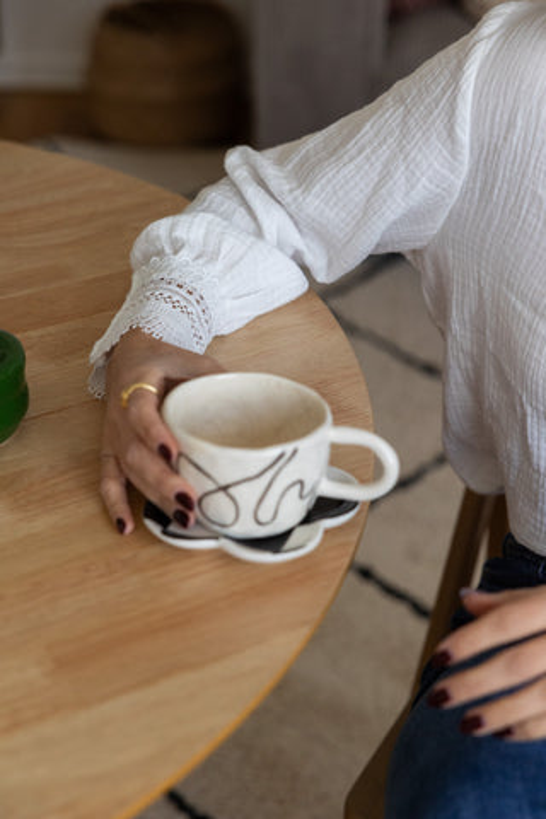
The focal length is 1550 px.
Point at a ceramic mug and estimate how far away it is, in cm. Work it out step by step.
Location: (263, 451)
Endpoints: (166, 422), (391, 487)
Apparent span = √((391 - 166)² + (487 - 422)²) = 234 px
Real span ≈ 12.8 cm
Depth = focal length × real span / apparent span = 1550 × 12.8 / 234 = 84.8 cm
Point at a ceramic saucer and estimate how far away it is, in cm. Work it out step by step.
Location: (260, 545)
Endpoints: (156, 536), (357, 511)
Apparent span = √((357 - 156)² + (536 - 511)²) = 203 px
Real span ≈ 11.3 cm
Depth = focal length × real span / apparent span = 1550 × 11.3 / 203 = 86.3 cm
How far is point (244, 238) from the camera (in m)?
1.042
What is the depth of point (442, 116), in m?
1.037
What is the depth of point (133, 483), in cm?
88.7
